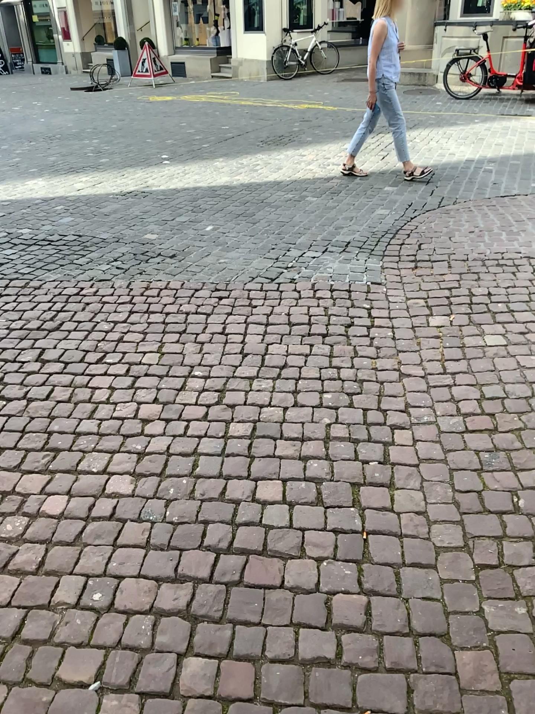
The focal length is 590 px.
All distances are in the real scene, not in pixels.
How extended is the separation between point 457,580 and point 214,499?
0.82m

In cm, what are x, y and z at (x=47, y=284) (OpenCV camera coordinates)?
(-142, -42, 383)

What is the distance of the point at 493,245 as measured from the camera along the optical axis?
4059mm

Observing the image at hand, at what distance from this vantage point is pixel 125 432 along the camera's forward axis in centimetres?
240

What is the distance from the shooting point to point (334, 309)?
11.1 feet

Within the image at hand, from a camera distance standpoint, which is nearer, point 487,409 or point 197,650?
point 197,650

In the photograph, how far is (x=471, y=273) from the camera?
3.70 metres

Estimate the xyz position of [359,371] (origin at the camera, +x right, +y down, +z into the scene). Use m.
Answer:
(0.44, 0.10, 2.76)

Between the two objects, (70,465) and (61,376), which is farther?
(61,376)

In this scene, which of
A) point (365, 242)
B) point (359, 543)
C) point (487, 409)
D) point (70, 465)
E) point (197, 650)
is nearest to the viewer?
point (197, 650)

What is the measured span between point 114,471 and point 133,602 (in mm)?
608

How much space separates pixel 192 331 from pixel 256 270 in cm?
93

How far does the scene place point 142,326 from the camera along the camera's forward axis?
3.25 m

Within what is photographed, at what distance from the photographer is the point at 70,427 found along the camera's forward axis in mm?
2443

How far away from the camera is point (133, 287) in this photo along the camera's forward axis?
3.73 metres

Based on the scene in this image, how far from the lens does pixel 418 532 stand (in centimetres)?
188

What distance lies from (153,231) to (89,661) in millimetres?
3578

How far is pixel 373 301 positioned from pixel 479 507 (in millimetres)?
1710

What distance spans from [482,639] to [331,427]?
997 mm

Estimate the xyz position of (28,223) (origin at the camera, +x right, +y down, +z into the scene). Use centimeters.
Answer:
(-198, -104, 489)

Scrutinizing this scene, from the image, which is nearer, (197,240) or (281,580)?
(281,580)

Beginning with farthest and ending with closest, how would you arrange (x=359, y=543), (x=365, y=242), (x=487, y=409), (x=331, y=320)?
1. (x=365, y=242)
2. (x=331, y=320)
3. (x=487, y=409)
4. (x=359, y=543)

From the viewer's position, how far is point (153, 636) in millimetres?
1586
